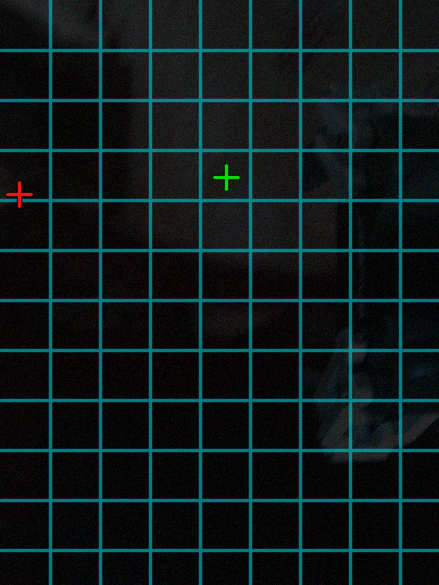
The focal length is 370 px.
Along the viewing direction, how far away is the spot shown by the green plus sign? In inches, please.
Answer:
49.8in.
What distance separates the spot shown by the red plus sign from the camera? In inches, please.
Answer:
Estimated at 12.4in.
